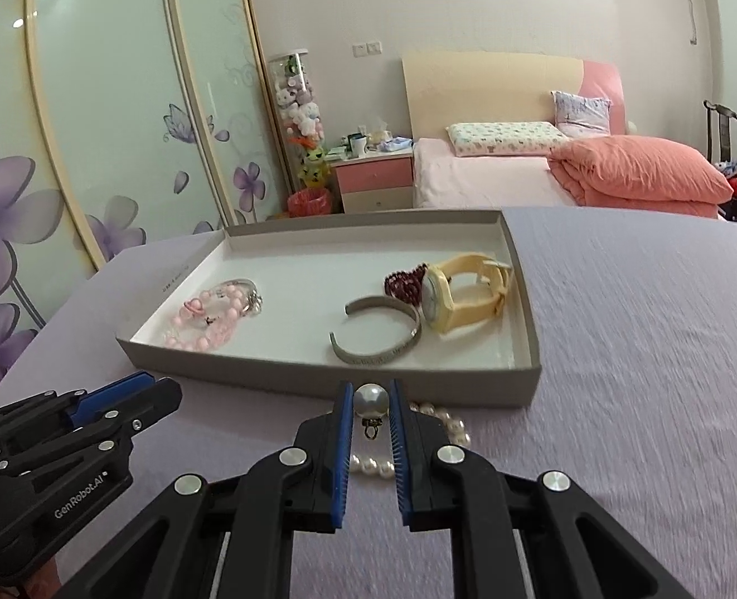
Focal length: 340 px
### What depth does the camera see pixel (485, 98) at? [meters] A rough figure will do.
Maybe 1.75 m.

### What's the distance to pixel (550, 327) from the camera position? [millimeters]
It's 227 mm away.

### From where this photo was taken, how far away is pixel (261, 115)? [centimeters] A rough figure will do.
Maybe 186 cm.

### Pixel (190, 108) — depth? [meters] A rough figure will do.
Roughly 1.22 m from the viewpoint.

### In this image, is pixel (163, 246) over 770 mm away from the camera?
Nope

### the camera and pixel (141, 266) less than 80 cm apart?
Yep

